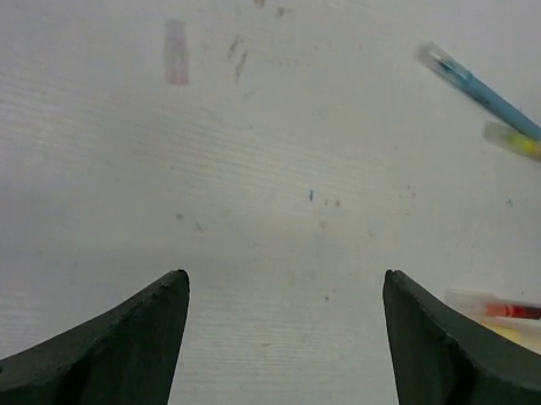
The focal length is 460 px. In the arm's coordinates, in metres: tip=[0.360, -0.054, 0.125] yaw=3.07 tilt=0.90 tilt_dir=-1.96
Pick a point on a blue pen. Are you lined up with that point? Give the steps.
Blue pen: at (433, 56)
Where the gripper would land if lowered vertically: (225, 245)
Gap right in the image ≈ 0.140 m
Gap up in the image ≈ 0.123 m
Image right, in the arm's axes = (cos(yaw), sin(yaw)) = (cos(3.07), sin(3.07)) = (-0.997, 0.072)
Image up, in the arm's axes = (-sin(yaw), cos(yaw)) = (-0.072, -0.997)
Move = gap right × image right + gap up × image up = 0.140 × (-0.997, 0.072) + 0.123 × (-0.072, -0.997) = (-0.148, -0.113) m
Target = tip + move = (0.360, -0.054) + (-0.148, -0.113) = (0.212, -0.167) m
Length of the move = √((-0.148)² + (-0.113)²) = 0.186 m
Lined up (within 0.02 m)? 0.186 ≥ 0.02, so no
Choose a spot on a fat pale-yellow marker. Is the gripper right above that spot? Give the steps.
Fat pale-yellow marker: at (498, 134)
Where the gripper would land if lowered vertically: (225, 245)
Gap right in the image ≈ 0.197 m
Gap up in the image ≈ 0.074 m
Image right, in the arm's axes = (cos(yaw), sin(yaw)) = (cos(3.07), sin(3.07)) = (-0.997, 0.072)
Image up, in the arm's axes = (-sin(yaw), cos(yaw)) = (-0.072, -0.997)
Move = gap right × image right + gap up × image up = 0.197 × (-0.997, 0.072) + 0.074 × (-0.072, -0.997) = (-0.202, -0.060) m
Target = tip + move = (0.360, -0.054) + (-0.202, -0.060) = (0.158, -0.114) m
Length of the move = √((-0.202)² + (-0.060)²) = 0.211 m
Lined up (within 0.02 m)? 0.211 ≥ 0.02, so no
